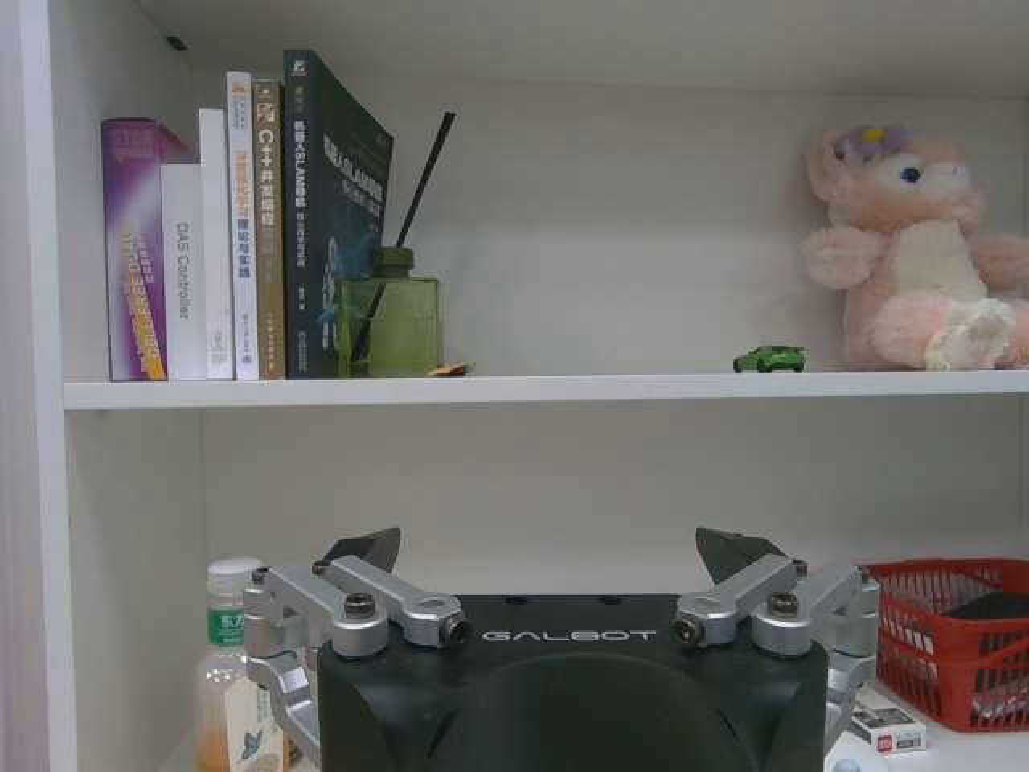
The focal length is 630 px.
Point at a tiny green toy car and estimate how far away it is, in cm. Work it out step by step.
Position in the image: (769, 359)
Edge pixels: (733, 359), (806, 359)
Apparent size = 806 - 733 = 73 px
Physical size ≈ 7.1 cm
Depth = focal length × physical size / apparent size = 630 × 7.1 / 73 = 61.3 cm
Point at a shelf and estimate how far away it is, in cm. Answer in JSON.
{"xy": [547, 388], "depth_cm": 46.5}
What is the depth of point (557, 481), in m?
0.713
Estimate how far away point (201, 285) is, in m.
0.492
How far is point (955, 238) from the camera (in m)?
0.629
